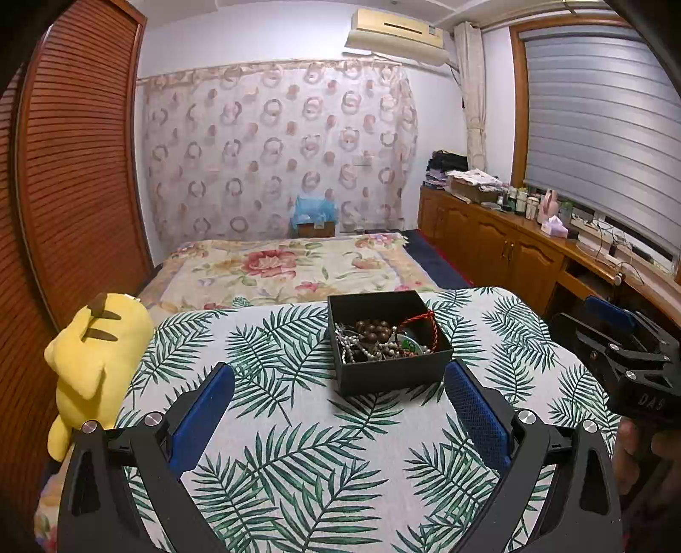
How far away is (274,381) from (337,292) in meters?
0.71

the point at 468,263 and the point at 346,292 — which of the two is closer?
the point at 346,292

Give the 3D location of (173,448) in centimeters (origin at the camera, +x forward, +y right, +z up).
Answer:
(5.6, -5.0, -4.8)

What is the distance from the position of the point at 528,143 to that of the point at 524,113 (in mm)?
251

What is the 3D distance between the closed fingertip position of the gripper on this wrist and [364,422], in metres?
0.16

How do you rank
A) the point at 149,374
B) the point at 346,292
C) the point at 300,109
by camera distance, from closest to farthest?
the point at 149,374, the point at 346,292, the point at 300,109

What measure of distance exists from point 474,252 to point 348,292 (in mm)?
1134

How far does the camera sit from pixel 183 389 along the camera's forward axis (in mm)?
267

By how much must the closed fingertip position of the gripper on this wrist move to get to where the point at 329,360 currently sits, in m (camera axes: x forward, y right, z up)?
(0.195, -0.014, -0.056)

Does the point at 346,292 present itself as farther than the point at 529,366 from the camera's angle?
Yes

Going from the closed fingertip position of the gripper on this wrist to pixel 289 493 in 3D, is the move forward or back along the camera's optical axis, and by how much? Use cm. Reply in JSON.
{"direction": "forward", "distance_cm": 4.7}

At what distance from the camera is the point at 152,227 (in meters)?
1.78

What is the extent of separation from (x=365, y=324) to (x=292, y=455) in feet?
0.68

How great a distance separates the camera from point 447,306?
427mm

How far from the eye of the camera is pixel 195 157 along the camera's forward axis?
163.3 cm

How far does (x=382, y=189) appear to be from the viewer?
82.85 inches

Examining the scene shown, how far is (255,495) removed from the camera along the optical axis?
171 mm

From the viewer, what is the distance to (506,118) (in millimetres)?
1422

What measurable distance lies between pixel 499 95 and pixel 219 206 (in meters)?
2.49

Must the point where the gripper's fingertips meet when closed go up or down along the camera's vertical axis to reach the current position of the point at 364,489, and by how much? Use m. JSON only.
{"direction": "down", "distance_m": 0.144}

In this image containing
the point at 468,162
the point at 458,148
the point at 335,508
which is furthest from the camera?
the point at 458,148

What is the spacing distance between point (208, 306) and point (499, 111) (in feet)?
7.87

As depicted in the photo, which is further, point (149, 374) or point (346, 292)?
point (346, 292)

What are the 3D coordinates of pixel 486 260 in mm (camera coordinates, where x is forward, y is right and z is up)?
(1521, 961, 191)

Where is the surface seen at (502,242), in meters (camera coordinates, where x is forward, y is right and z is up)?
(1.364, 0.990, 0.290)

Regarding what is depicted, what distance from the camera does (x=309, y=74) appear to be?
1522 millimetres

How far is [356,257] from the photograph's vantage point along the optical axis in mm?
1300
